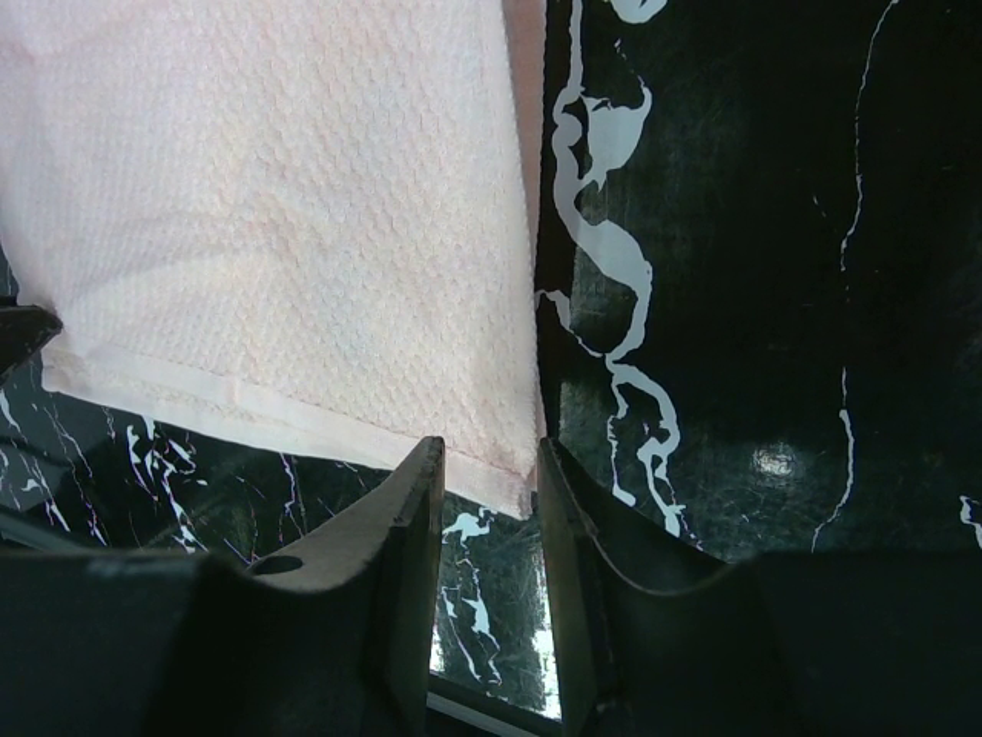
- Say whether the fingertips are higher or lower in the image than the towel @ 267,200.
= lower
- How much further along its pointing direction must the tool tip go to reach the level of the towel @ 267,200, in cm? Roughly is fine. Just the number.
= 8
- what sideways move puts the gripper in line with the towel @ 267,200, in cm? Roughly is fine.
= 7 to the left
